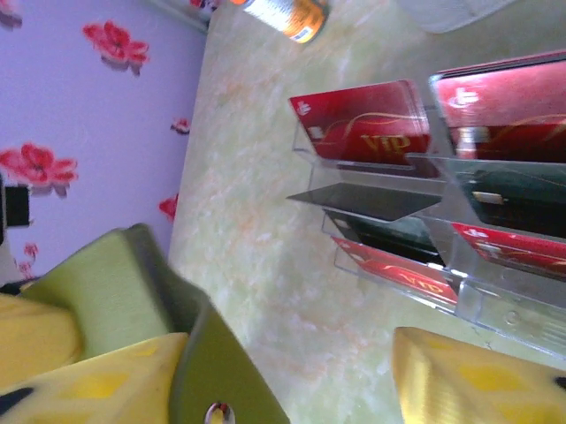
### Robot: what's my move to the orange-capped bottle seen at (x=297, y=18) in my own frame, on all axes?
0.011 metres to the right, 0.109 metres up, 0.357 metres forward

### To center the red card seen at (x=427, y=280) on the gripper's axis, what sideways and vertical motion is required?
0.085 metres to the right, 0.053 metres down

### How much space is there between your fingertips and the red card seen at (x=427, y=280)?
~0.144 metres

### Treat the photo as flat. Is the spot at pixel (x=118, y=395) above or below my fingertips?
below

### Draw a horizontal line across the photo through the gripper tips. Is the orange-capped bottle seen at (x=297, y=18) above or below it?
above

